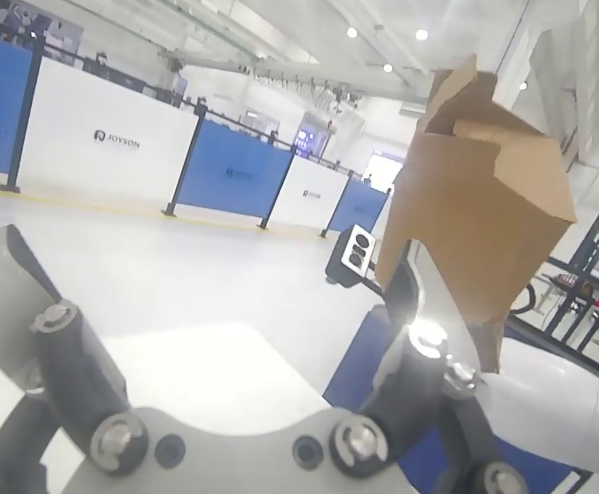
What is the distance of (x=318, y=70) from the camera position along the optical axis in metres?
6.28

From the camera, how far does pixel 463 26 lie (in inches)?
216.62

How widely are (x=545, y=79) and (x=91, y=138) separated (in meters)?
7.62

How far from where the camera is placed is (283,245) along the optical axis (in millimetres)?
4045

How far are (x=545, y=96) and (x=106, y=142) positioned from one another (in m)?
7.69

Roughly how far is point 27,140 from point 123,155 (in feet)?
2.58

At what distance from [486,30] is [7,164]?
21.500 ft

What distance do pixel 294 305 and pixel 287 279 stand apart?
18.61 inches

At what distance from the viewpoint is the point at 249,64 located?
6120 millimetres

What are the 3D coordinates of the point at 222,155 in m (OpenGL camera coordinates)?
(-0.825, 0.987, -3.401)

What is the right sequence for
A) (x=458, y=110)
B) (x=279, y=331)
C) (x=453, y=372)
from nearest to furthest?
(x=453, y=372) < (x=458, y=110) < (x=279, y=331)

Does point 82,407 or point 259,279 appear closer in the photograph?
point 82,407

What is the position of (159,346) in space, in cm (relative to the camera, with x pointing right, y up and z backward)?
(-25.2, -18.1, -56.3)

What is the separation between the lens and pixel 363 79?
632.2 centimetres

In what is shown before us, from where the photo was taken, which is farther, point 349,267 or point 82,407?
point 349,267

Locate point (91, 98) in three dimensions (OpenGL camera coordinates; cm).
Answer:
(-171.4, 123.4, -236.7)

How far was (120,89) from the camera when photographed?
2.48 meters

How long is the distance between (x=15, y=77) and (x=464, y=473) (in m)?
3.10

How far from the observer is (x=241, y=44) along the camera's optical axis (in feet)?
19.29

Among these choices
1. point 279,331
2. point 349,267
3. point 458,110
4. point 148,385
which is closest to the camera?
point 458,110

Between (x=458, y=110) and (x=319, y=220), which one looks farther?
(x=319, y=220)

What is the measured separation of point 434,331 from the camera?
0.303ft

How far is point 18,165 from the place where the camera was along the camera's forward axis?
2.24 meters
